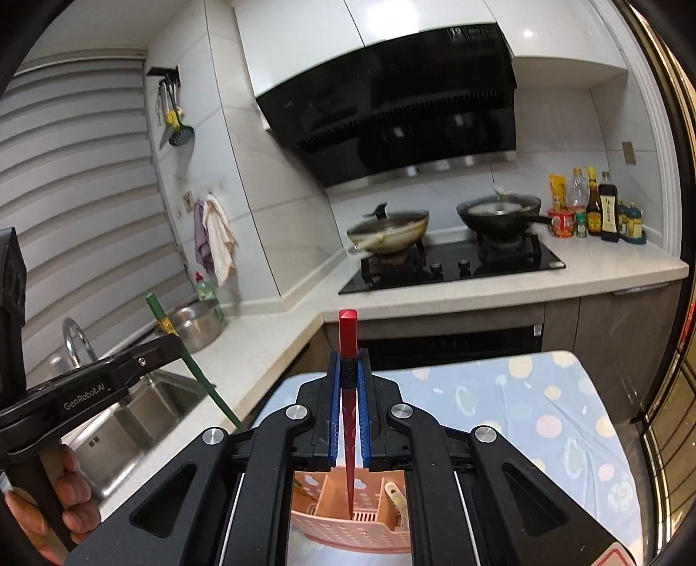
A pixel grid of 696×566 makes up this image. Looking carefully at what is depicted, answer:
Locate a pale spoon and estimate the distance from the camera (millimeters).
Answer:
(398, 501), 226 millimeters

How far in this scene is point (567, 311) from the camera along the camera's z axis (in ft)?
1.870

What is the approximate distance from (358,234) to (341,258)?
0.395 metres

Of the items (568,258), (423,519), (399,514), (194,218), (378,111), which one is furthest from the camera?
(194,218)

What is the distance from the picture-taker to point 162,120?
65.2 centimetres

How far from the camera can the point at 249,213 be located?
0.795 meters

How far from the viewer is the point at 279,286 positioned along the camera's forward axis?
895 millimetres

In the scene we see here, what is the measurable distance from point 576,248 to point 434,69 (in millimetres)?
769

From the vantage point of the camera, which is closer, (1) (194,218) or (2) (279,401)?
(2) (279,401)

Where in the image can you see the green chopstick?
(192, 361)

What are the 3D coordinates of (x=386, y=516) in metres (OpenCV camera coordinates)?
(0.040, 0.244, 0.217)

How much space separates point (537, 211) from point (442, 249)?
1.429 feet

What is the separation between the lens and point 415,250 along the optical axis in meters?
1.018

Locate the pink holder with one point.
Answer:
[353, 531]

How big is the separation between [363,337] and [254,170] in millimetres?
667

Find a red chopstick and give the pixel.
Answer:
[347, 335]

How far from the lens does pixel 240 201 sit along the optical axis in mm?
786

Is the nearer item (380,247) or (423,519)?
(423,519)

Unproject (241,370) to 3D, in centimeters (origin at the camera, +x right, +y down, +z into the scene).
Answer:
(-27.2, 19.6, 62.1)

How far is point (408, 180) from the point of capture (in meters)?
1.120

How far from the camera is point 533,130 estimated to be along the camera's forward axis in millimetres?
813
